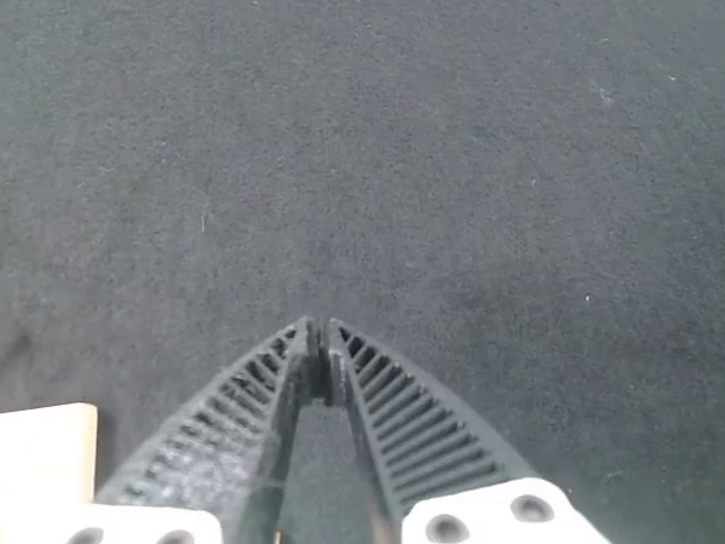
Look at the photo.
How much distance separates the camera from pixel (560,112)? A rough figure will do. approximately 21 cm
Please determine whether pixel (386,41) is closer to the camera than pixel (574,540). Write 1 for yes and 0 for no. 0
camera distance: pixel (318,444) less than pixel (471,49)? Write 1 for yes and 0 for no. 1
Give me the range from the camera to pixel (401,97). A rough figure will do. approximately 22 cm
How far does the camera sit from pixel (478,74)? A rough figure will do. approximately 22 cm
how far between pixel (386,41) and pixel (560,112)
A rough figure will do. approximately 8 cm
